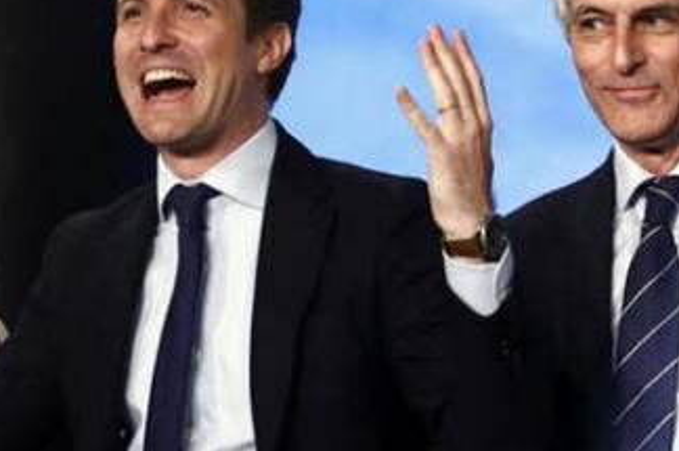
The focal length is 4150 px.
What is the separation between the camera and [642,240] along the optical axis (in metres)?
4.90

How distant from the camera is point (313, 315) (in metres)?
4.82

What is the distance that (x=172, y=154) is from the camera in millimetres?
5208

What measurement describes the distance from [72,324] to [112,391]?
23cm

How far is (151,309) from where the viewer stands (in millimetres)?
5094

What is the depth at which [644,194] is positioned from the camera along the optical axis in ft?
16.3

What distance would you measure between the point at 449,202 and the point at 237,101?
0.77 metres

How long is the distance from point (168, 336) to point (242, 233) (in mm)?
200

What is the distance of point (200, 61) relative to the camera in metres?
5.19

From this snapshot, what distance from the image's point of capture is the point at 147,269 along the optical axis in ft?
16.9

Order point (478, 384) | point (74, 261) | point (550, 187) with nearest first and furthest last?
point (478, 384)
point (74, 261)
point (550, 187)

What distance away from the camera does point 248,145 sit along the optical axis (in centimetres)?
517

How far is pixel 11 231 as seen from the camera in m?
7.85

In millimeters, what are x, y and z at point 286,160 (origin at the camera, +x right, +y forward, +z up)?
(-66, 5129, 80)

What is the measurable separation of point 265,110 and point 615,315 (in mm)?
635

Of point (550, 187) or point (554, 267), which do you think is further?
point (550, 187)

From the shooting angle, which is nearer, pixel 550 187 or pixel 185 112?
pixel 185 112

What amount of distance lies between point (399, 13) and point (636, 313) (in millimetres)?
2145

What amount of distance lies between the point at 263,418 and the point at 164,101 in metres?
0.59

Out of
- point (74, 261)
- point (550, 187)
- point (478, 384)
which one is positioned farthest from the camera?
point (550, 187)

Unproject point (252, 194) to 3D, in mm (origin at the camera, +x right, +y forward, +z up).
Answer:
(-107, 5101, 39)

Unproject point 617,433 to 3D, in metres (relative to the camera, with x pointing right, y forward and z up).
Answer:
(0.32, 4.82, -0.24)

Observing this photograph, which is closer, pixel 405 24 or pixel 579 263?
pixel 579 263
